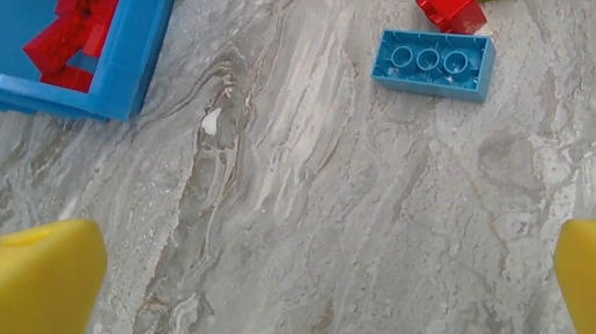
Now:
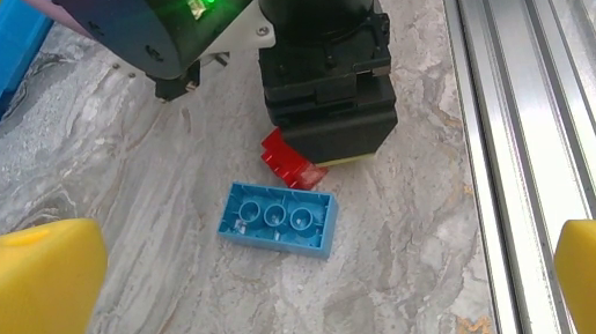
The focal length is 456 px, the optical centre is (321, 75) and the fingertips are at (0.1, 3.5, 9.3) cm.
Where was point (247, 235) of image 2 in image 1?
[399, 79]
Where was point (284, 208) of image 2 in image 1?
[437, 53]
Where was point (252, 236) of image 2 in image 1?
[405, 79]
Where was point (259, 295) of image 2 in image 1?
[413, 135]
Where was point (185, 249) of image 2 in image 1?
[342, 94]
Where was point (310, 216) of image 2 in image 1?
[465, 60]
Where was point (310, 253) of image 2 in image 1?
[465, 97]
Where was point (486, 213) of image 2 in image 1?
out of view
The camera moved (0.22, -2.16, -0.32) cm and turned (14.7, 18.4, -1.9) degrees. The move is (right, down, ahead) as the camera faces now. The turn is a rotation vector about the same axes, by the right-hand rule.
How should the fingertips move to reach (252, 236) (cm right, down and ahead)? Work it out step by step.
Match in image 1: (405, 79)
Lens distortion: small
Corrected for the turn = (405, 79) rotated by (-14.7, -18.4, 1.9) degrees = (255, 200)
Shift in y = 200 - 236 = -36 px
Pixels from centre = 200 - 75 = 125 px
Depth = (focal length × move down - pixels from centre × move ahead) / shift = (456 × (-2.16) - 125 × (-0.32)) / (-36) = (-984.96 - (-40)) / (-36) = -944.96 / (-36) = 26.2 cm
Right of the camera = (x - centre x) × depth / focal length = (252 - 321) × 26.2 / 456 = -4.0 cm
Down from the camera = (y - centre y) × depth / focal length = (236 - 75) × 26.2 / 456 = 9.3 cm
Offset = (right, down, depth) - fingertips = (-4.0, 9.3, 26.2) - (0.1, 3.5, 9.3) = (-4.1, 5.8, 16.9) cm
Between the fingers? no
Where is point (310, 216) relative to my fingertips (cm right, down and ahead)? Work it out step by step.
Match in image 1: (465, 60)
Lens distortion: small
Corrected for the turn = (465, 60) rotated by (-14.7, -18.4, 1.9) degrees = (313, 180)
Shift in y = 180 - 216 = -36 px
Pixels from centre = 180 - 75 = 105 px
Depth = (focal length × move down - pixels from centre × move ahead) / shift = (456 × (-2.16) - 105 × (-0.32)) / (-36) = (-984.96 - (-33.6)) / (-36) = -951.36 / (-36) = 26.4 cm
Right of the camera = (x - centre x) × depth / focal length = (310 - 321) × 26.4 / 456 = -0.6 cm
Down from the camera = (y - centre y) × depth / focal length = (216 - 75) × 26.4 / 456 = 8.2 cm
Offset = (right, down, depth) - fingertips = (-0.6, 8.2, 26.4) - (0.1, 3.5, 9.3) = (-0.7, 4.7, 17.1) cm
Between the fingers? no
